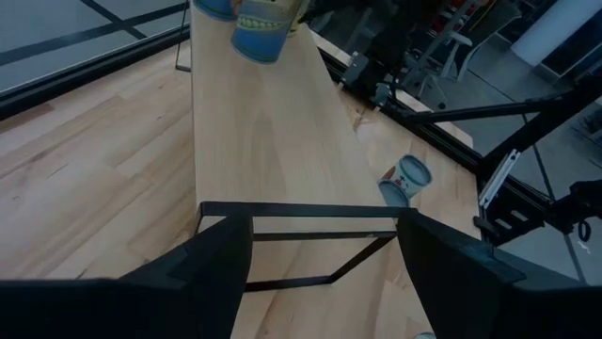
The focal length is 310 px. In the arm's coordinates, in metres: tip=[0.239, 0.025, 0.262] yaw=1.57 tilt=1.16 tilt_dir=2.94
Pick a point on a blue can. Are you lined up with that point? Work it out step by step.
Blue can: pixel (266, 15)
Spot straight below the gripper: below the image
Gap right in the image ≈ -0.033 m
Gap up in the image ≈ 0.313 m
Image right, in the arm's axes = (cos(yaw), sin(yaw)) = (cos(1.57), sin(1.57)) = (0.001, 1.000)
Image up, in the arm's axes = (-sin(yaw), cos(yaw)) = (-1.000, 0.001)
Move = gap right * image right + gap up * image up = -0.033 * (0.001, 1.000) + 0.313 * (-1.000, 0.001) = (-0.313, -0.033) m
New position = tip + move = (0.239, 0.025) + (-0.313, -0.033) = (-0.074, -0.008) m
Distance to move = sqrt((-0.313)^2 + (-0.033)^2) = 0.315 m
Lined up (within 0.02 m)? 0.315 >= 0.02, so no
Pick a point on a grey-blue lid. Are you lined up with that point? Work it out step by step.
Grey-blue lid: pixel (396, 198)
Spot straight below the gripper: below the image
Gap right in the image ≈ 0.253 m
Gap up in the image ≈ 0.253 m
Image right, in the arm's axes = (cos(yaw), sin(yaw)) = (cos(1.57), sin(1.57)) = (0.001, 1.000)
Image up, in the arm's axes = (-sin(yaw), cos(yaw)) = (-1.000, 0.001)
Move = gap right * image right + gap up * image up = 0.253 * (0.001, 1.000) + 0.253 * (-1.000, 0.001) = (-0.253, 0.253) m
New position = tip + move = (0.239, 0.025) + (-0.253, 0.253) = (-0.014, 0.278) m
Distance to move = sqrt((-0.253)^2 + 0.253^2) = 0.358 m
Lined up (within 0.02 m)? 0.358 >= 0.02, so no
